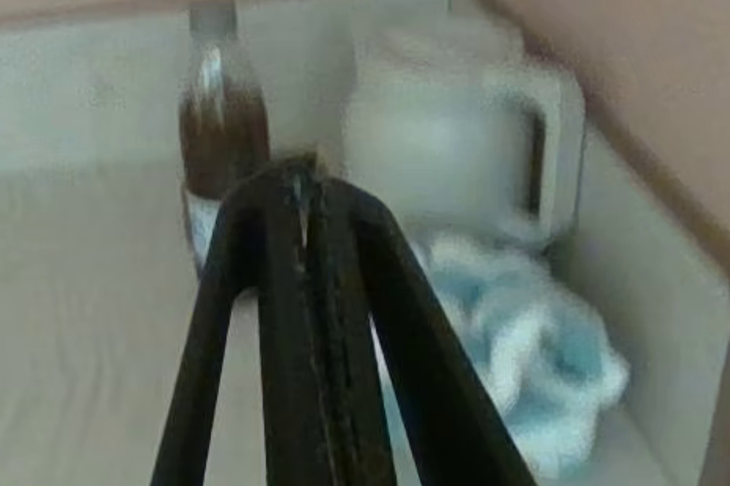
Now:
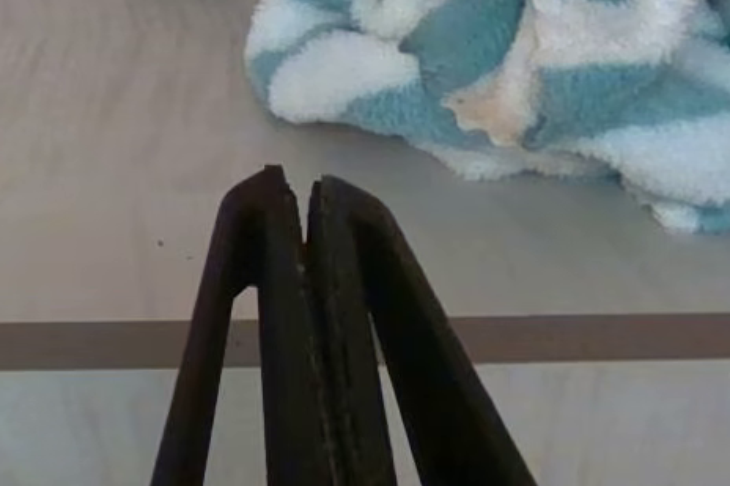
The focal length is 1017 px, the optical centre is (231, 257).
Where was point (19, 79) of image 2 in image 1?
[150, 399]
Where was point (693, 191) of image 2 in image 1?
[546, 458]
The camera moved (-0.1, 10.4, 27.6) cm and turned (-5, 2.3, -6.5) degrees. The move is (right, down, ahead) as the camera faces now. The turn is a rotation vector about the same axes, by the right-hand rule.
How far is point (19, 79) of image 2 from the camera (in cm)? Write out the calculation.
Match in image 1: (150, 399)
Lens distortion: small
With the camera's turn undone = (150, 399) rotated by (5, -2.3, 6.5) degrees = (99, 298)
Shift in y = 298 - 79 = 219 px
Pixels from centre = 298 - 257 = 41 px
Depth = (focal length * move down - pixels from centre * move ahead) / shift = (1017 * 10.4 - 41 * 27.6) / 219 = (10576.8 - 1131.6) / 219 = 9445.2 / 219 = 43.1 cm
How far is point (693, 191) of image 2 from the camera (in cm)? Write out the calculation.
Match in image 1: (546, 458)
Lens distortion: small
With the camera's turn undone = (546, 458) rotated by (5, -2.3, 6.5) degrees = (479, 397)
Shift in x = 479 - 693 = -214 px
Pixels from centre = 479 - 231 = 248 px
Depth = (focal length * move right - pixels from centre * move ahead) / shift = (1017 * (-0.1) - 248 * 27.6) / (-214) = (-101.7 - 6844.8) / (-214) = -6946.5 / (-214) = 32.5 cm
